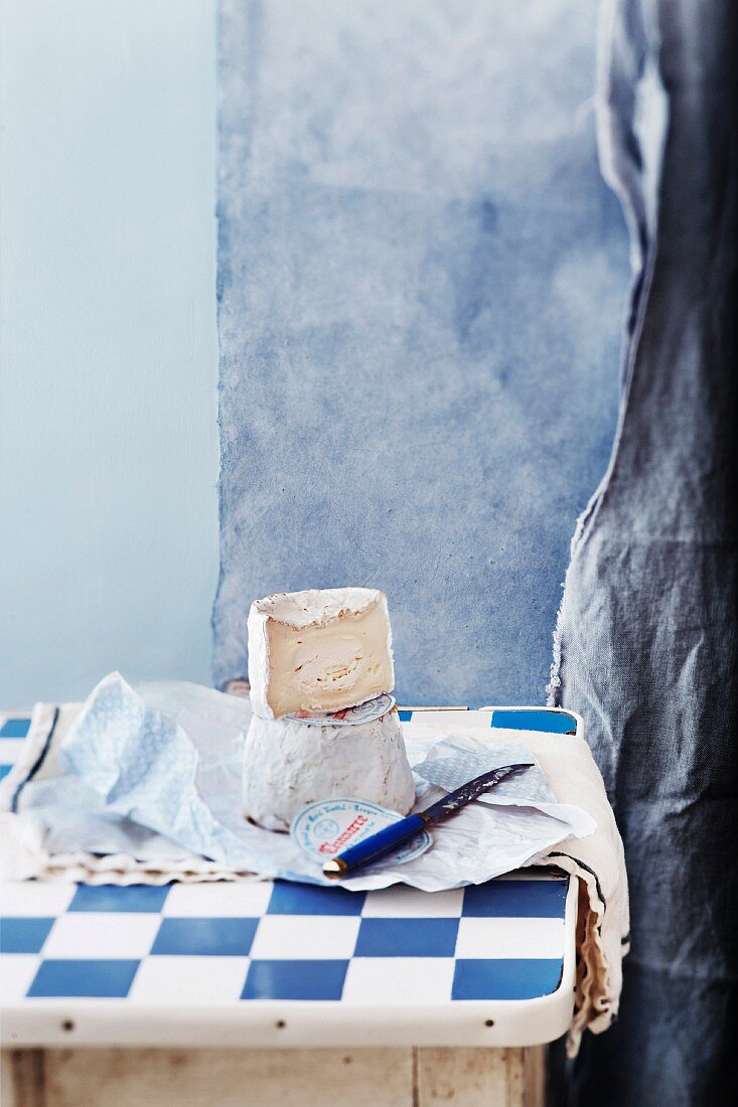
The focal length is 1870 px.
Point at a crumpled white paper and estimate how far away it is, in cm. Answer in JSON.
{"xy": [195, 793], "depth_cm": 124.7}
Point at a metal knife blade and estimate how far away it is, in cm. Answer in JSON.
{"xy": [470, 792], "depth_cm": 125.5}
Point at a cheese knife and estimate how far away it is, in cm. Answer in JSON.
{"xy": [416, 823], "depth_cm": 119.3}
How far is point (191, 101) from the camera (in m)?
1.64
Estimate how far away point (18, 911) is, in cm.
114.3
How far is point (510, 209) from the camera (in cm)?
163.8
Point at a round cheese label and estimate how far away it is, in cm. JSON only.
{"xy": [350, 830], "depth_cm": 119.1}
